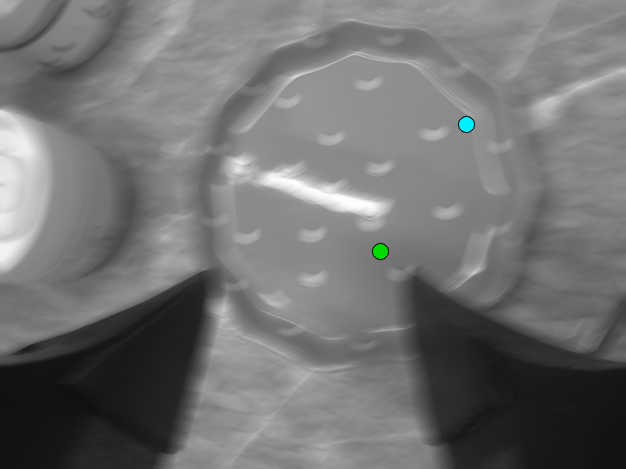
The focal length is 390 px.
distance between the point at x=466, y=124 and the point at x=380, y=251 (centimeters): 8
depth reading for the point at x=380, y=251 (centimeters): 21
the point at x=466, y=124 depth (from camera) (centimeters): 20
